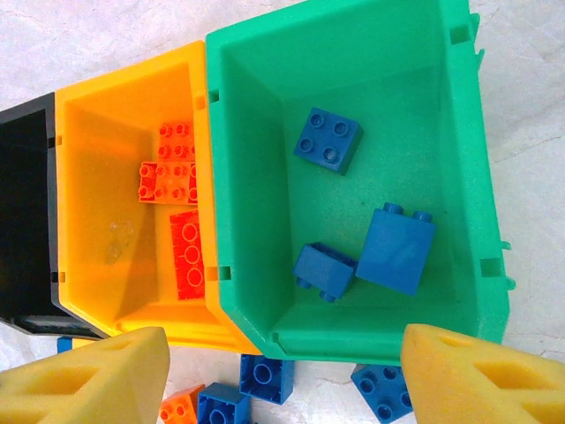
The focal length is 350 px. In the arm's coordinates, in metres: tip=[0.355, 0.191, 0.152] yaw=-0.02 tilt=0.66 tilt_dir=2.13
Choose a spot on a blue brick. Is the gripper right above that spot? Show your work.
Blue brick: pixel (266, 379)
Going straight down, the gripper lands at: (368, 285)
Offset right in the picture ≈ -0.065 m
Offset up in the picture ≈ -0.061 m
Picture right, in the arm's axes = (cos(yaw), sin(yaw)) = (cos(-0.02), sin(-0.02)) = (1.000, -0.020)
Picture up, in the arm's axes = (-sin(yaw), cos(yaw)) = (0.020, 1.000)
Move = offset right × picture right + offset up × picture up = -0.065 × (1.000, -0.020) + (-0.061) × (0.020, 1.000) = (-0.066, -0.060) m
Goal = tip + move = (0.355, 0.191) + (-0.066, -0.060) = (0.289, 0.131) m
Length of the move = √((-0.066)² + (-0.060)²) = 0.089 m
Lined up (within 0.02 m)? 0.089 ≥ 0.02, so no
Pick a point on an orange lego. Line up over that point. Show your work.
Orange lego: pixel (177, 410)
Going straight down, the gripper lands at: (368, 285)
Offset right in the picture ≈ -0.137 m
Offset up in the picture ≈ -0.094 m
Picture right, in the arm's axes = (cos(yaw), sin(yaw)) = (cos(-0.02), sin(-0.02)) = (1.000, -0.020)
Picture up, in the arm's axes = (-sin(yaw), cos(yaw)) = (0.020, 1.000)
Move = offset right × picture right + offset up × picture up = -0.137 × (1.000, -0.020) + (-0.094) × (0.020, 1.000) = (-0.139, -0.091) m
Goal = tip + move = (0.355, 0.191) + (-0.139, -0.091) = (0.216, 0.100) m
Length of the move = √((-0.139)² + (-0.091)²) = 0.166 m
Lined up before the move (within 0.02 m)? 0.166 ≥ 0.02, so no
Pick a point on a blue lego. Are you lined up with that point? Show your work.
Blue lego: pixel (330, 137)
Going straight down, the gripper lands at: (368, 285)
Offset right in the picture ≈ -0.016 m
Offset up in the picture ≈ 0.090 m
Picture right, in the arm's axes = (cos(yaw), sin(yaw)) = (cos(-0.02), sin(-0.02)) = (1.000, -0.020)
Picture up, in the arm's axes = (-sin(yaw), cos(yaw)) = (0.020, 1.000)
Move = offset right × picture right + offset up × picture up = -0.016 × (1.000, -0.020) + 0.090 × (0.020, 1.000) = (-0.014, 0.090) m
Goal = tip + move = (0.355, 0.191) + (-0.014, 0.090) = (0.341, 0.281) m
Length of the move = √((-0.014)² + 0.090²) = 0.091 m
Lined up (within 0.02 m)? 0.091 ≥ 0.02, so no
